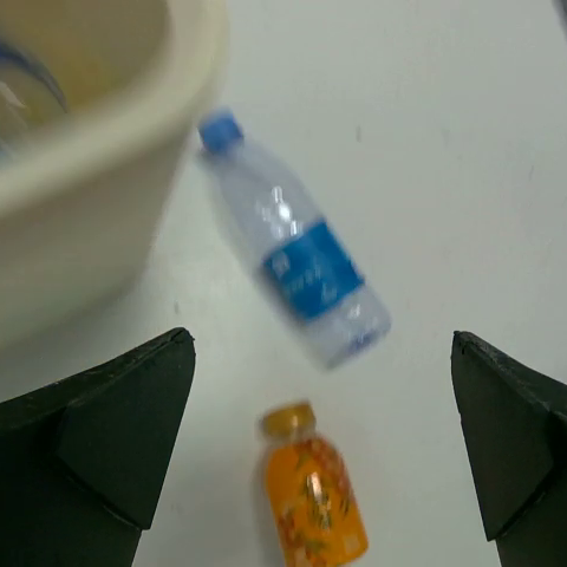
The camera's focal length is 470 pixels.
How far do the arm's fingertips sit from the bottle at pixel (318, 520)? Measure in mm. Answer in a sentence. Measured at the fingertips, my distance to the bottle at pixel (318, 520) is 230 millimetres.
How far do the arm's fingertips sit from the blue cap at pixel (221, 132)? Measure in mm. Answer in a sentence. Measured at the fingertips, my distance to the blue cap at pixel (221, 132) is 295 millimetres.
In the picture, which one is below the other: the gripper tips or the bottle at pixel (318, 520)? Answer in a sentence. In the picture, the bottle at pixel (318, 520) is below the gripper tips.
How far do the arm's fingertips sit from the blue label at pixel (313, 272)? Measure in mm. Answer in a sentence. Measured at the fingertips, my distance to the blue label at pixel (313, 272) is 225 millimetres.
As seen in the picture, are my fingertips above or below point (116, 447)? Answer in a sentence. The fingertips appear above point (116, 447) in the picture.
